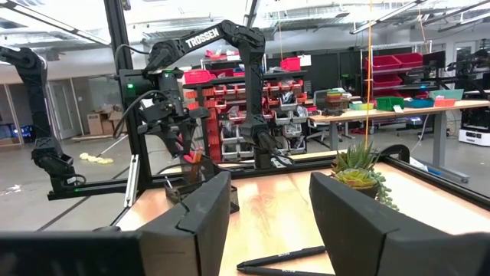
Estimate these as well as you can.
Prompt: Which way and how far, horizontally and vertically, to line the fingers up with the black pen near (310, 251), in cm? Return JSON. Positive means left and up.
Response: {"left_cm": -8.8, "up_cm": -24.0}

Prompt: How far forward of the tool tip is the black pen near (310, 251), along the tool axis, in cm? Return JSON.
Response: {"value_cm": 20.0}

